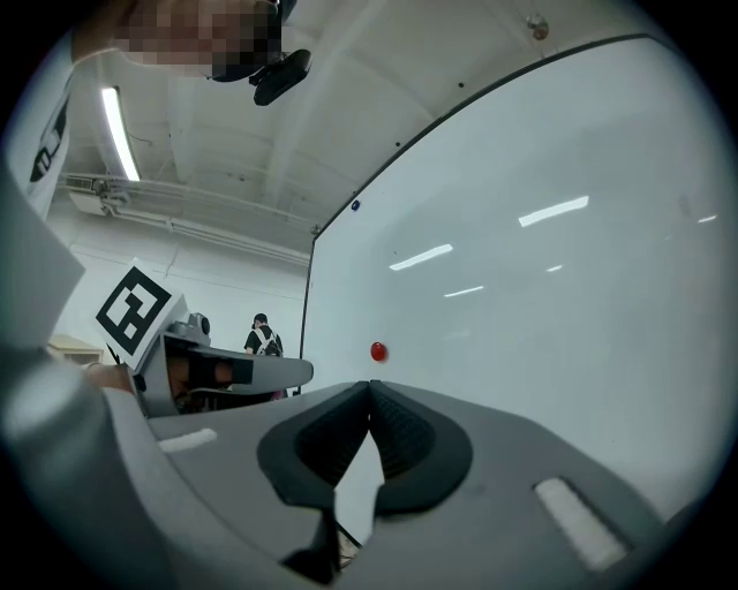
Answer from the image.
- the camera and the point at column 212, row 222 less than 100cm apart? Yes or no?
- No
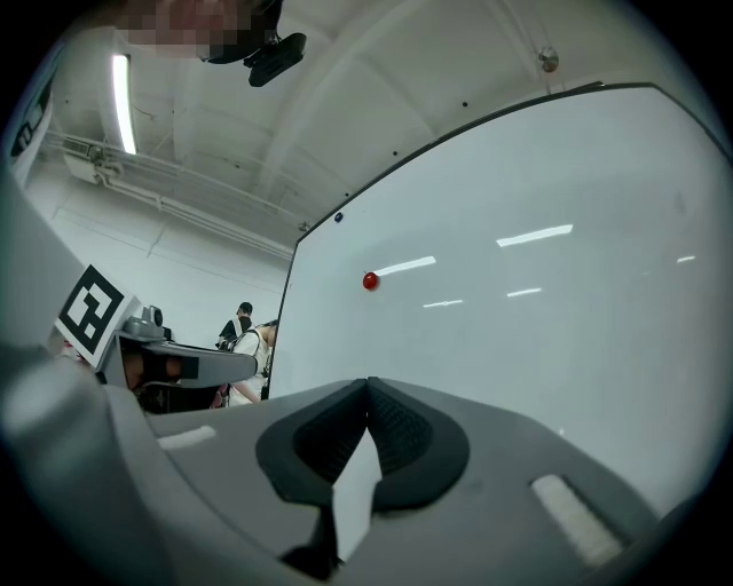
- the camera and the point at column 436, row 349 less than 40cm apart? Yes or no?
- Yes
